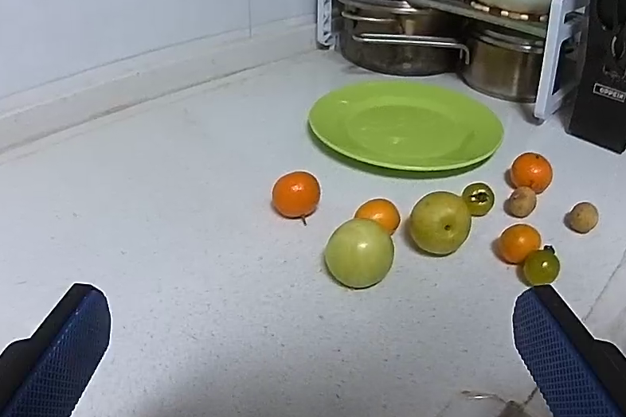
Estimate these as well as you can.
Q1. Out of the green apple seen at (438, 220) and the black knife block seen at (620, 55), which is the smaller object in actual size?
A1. green apple

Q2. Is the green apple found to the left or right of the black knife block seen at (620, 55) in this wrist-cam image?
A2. left

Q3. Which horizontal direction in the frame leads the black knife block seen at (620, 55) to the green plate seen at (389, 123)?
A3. left

